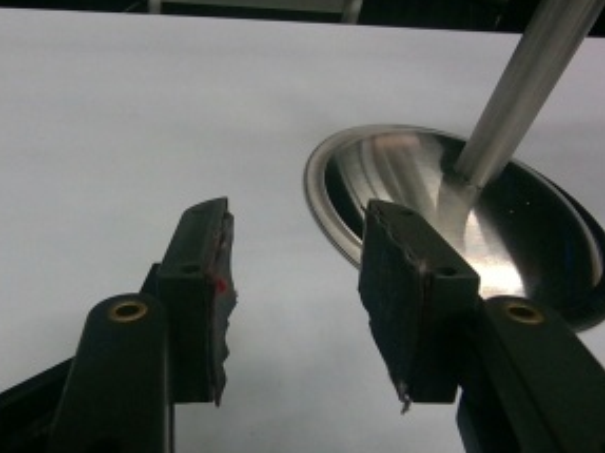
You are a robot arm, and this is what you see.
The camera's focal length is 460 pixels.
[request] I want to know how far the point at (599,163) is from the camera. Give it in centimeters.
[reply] 30.5 cm.
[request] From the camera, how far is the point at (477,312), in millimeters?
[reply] That's 74 mm.
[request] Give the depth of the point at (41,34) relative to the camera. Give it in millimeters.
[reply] Depth: 283 mm.
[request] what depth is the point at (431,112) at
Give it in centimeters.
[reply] About 31.2 cm.
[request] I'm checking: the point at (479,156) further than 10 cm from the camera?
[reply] Yes.
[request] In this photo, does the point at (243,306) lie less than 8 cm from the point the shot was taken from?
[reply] No.
